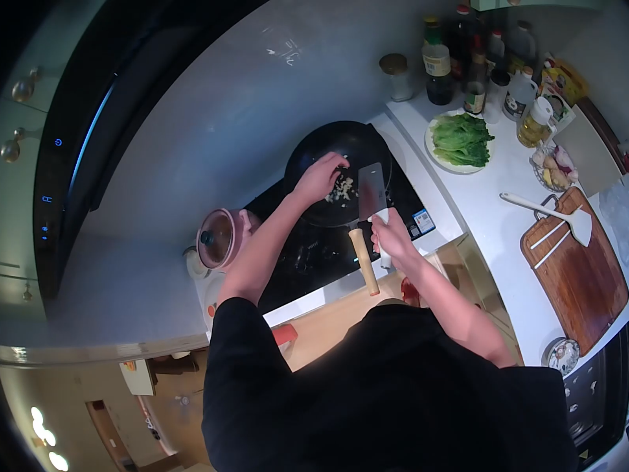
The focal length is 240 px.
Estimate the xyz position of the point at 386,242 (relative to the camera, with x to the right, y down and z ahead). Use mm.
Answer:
(131, 11, 431)

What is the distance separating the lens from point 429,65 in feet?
1.534

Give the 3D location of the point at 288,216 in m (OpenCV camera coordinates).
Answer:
(-0.052, -0.038, 0.478)

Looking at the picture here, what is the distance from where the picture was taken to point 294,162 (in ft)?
2.353

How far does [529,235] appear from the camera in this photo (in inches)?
17.20

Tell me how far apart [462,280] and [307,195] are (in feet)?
3.774

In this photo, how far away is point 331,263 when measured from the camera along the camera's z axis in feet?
2.556

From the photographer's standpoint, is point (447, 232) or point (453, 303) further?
point (447, 232)

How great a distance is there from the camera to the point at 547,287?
0.390 metres

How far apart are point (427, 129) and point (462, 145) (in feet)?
0.376

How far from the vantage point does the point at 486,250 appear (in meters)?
0.515

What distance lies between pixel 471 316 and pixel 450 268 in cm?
108.3

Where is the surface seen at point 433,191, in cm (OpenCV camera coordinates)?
(35.7, -14.0, 66.9)

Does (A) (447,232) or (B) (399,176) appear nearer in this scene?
(A) (447,232)

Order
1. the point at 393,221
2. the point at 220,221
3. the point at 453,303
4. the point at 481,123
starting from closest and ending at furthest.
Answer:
the point at 453,303, the point at 393,221, the point at 481,123, the point at 220,221

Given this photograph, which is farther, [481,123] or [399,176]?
[399,176]

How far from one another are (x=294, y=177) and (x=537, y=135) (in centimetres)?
74.2

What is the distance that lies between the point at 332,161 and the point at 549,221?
23.17 inches

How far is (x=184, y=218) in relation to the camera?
91.7cm

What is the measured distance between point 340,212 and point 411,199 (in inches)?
8.79

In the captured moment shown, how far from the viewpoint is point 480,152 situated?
1.664 feet

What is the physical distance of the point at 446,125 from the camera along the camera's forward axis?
1.774 ft

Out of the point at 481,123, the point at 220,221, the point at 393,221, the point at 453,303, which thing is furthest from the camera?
the point at 220,221
